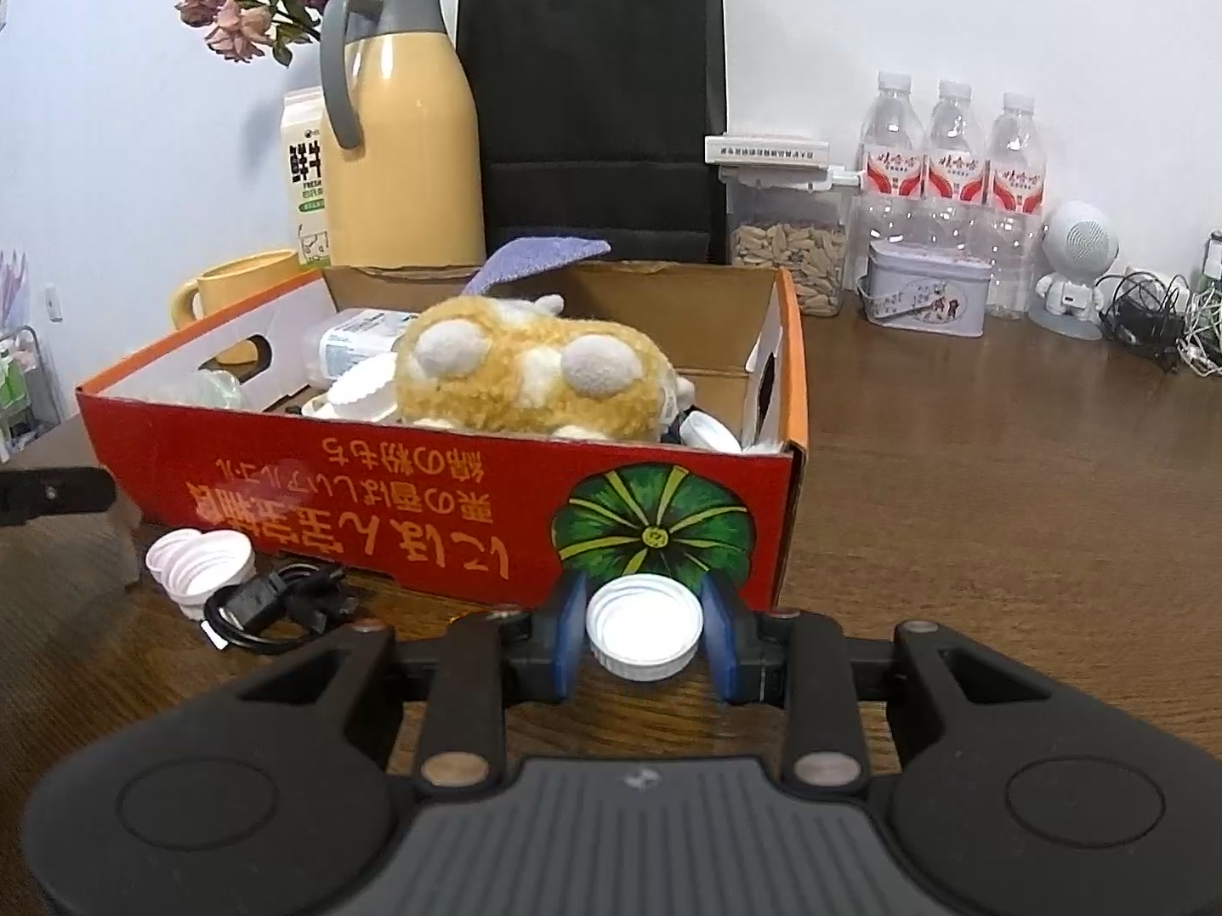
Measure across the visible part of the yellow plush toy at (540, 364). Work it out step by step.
True size ≈ 9.7 cm
Endpoints: (397, 354), (677, 375)
Apparent size = √((677 - 397)² + (375 - 354)²) = 281 px
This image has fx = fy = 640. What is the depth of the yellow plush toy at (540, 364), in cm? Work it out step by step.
Distance from the camera = focal length · true size / apparent size = 640 · 9.7 / 281 = 22.1 cm
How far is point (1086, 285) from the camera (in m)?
0.50
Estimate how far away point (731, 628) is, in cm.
10.4
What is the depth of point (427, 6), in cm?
40.7
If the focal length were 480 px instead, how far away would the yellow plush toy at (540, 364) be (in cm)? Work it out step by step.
Distance from the camera = focal length · true size / apparent size = 480 · 9.7 / 281 = 16.6 cm
